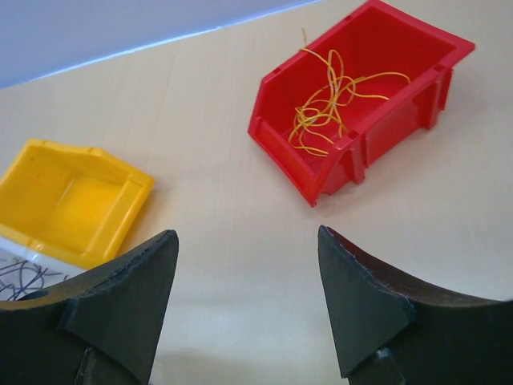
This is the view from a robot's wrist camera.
What lateral direction should the gripper take to approach the yellow bin at (x=72, y=200)?
Options: right | left
Answer:
left
From the camera's perspective, does the hand sit right or left of the red bin at (x=378, y=39)?
Options: left | right
Answer:
left
Would a 36 cm forward shift leave the gripper's fingertips short of the red bin at (x=378, y=39)?
Options: Yes | No
Answer:
No
In the image, to move the red bin at (x=378, y=39) to the yellow bin at (x=72, y=200), is the direction down or up?
Options: up | down
Answer:
down
